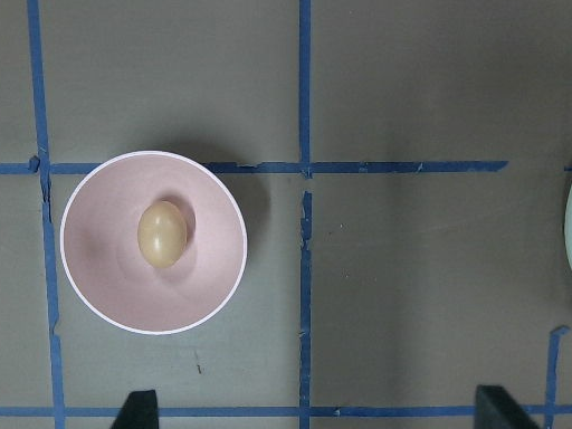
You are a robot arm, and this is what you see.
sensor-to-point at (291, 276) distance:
49.0 cm
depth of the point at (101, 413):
50.5 cm
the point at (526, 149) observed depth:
47.8 cm
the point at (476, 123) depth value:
47.3 cm
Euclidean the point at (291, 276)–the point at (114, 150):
20.1 cm
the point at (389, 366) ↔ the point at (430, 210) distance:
15.7 cm
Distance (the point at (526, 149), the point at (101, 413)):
47.8 cm
